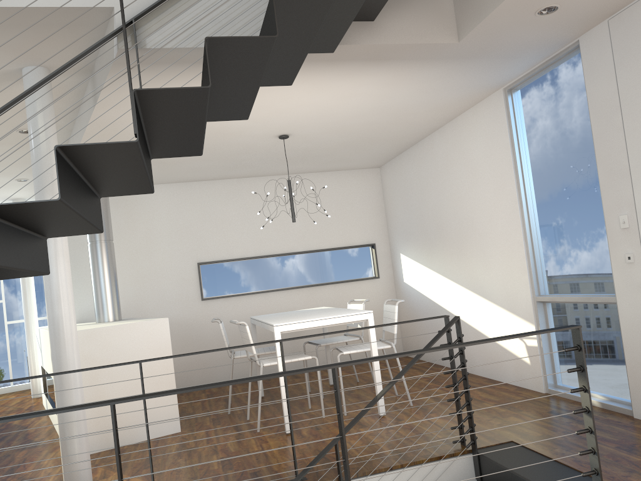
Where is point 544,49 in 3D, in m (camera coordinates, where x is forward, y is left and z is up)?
(3.34, -1.35, 1.24)

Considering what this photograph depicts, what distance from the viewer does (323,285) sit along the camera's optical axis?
6.24m

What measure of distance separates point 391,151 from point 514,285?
216 centimetres

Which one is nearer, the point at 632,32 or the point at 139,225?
the point at 632,32

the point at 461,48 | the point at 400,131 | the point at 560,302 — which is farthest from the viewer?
the point at 400,131

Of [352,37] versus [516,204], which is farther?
[516,204]

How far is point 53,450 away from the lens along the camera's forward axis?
157 inches

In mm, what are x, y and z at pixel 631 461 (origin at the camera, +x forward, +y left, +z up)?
(2510, -1406, -935)

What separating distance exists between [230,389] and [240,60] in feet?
10.1

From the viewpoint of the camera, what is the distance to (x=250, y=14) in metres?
2.81

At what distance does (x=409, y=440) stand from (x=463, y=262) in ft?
6.67

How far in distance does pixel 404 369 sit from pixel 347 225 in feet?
11.9

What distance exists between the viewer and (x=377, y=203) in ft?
21.2

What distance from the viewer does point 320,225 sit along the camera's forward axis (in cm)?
629

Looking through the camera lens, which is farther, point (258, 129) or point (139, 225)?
point (139, 225)

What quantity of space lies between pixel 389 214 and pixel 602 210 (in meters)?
3.21

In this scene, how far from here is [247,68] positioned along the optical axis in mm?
2128

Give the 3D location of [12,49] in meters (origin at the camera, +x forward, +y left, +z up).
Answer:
(2.95, 1.64, 1.09)

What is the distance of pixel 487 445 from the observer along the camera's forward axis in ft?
9.73

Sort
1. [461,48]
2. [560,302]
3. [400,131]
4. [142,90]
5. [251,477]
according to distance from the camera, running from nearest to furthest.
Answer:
[142,90] → [251,477] → [461,48] → [560,302] → [400,131]

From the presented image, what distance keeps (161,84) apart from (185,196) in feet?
9.43

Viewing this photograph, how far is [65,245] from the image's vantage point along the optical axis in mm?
3194

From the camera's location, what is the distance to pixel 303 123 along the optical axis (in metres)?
4.30
